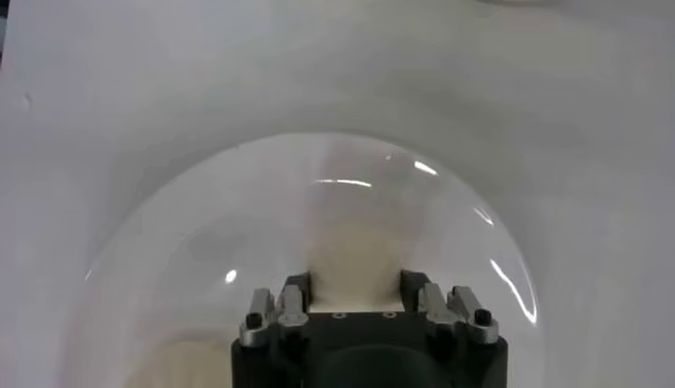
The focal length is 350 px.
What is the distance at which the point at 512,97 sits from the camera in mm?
257

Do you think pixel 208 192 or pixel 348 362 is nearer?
pixel 348 362

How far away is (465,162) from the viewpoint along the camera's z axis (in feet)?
0.835

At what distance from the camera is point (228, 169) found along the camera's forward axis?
8.60 inches

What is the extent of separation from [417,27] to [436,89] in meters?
0.045

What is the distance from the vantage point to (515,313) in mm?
256

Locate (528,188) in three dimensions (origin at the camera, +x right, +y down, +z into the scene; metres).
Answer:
(0.143, -0.009, 0.262)

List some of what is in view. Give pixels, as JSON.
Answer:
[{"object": "baozi", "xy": [353, 248]}]

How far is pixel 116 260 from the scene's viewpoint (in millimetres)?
209

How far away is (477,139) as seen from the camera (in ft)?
0.837

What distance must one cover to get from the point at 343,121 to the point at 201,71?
0.325 feet

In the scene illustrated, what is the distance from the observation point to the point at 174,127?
0.227m

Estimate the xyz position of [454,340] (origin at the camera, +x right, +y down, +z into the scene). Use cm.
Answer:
(4.9, 6.0, 14.9)

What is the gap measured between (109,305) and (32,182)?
0.300 feet

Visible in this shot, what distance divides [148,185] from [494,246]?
0.241m

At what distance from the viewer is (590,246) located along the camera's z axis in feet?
0.889

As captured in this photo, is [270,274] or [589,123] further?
[589,123]

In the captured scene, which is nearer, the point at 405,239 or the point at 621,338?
the point at 405,239
